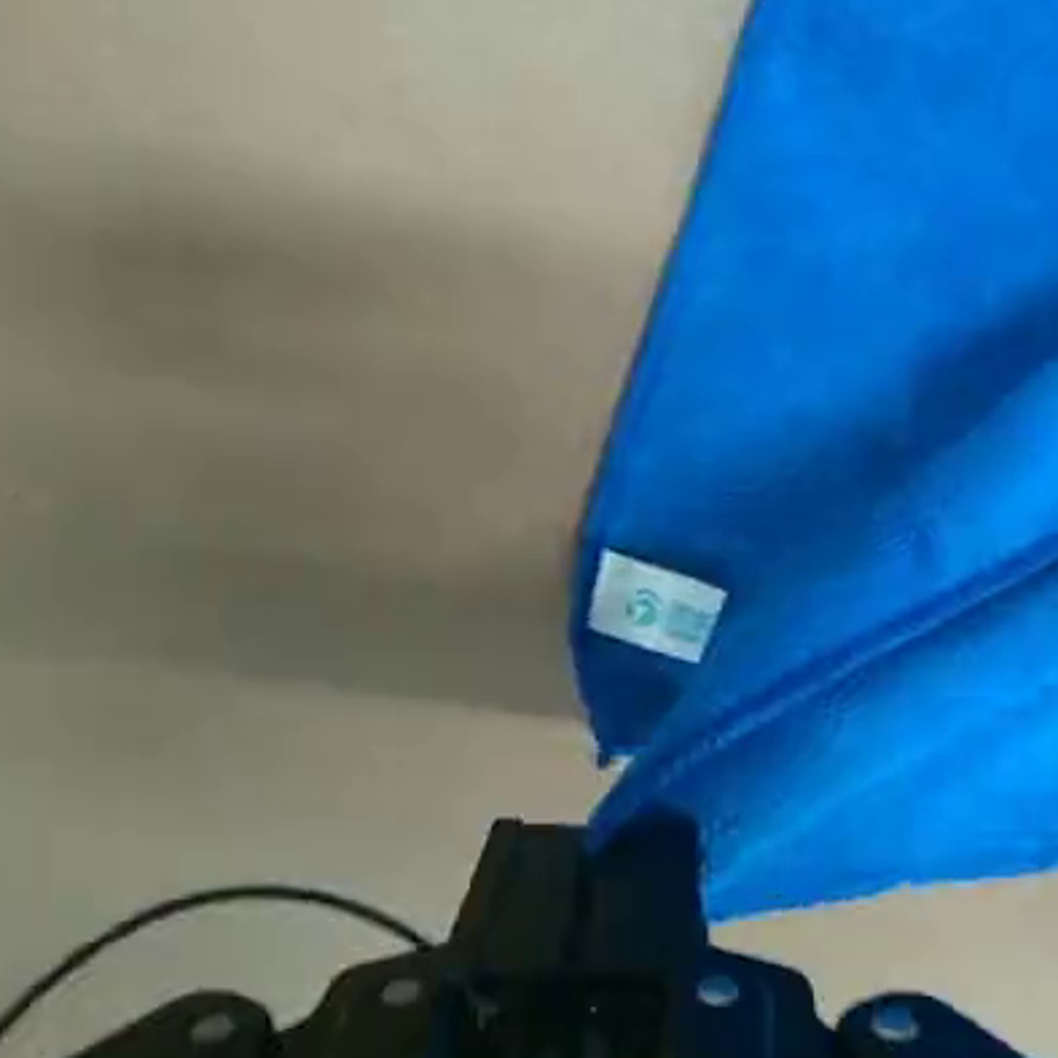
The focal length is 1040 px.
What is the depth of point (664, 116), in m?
0.23
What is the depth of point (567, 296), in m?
0.24
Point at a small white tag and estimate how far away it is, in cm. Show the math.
Pixel: (648, 608)
Opposite edges: (641, 645), (666, 571)
Span in pixels = √((666 − 641)² + (645 − 571)²) = 78 px
True span ≈ 2.1 cm
Distance from the camera = focal length × true span ÷ span in pixels = 1040 × 2.1 ÷ 78 = 28.0 cm
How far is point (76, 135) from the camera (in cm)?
20.9
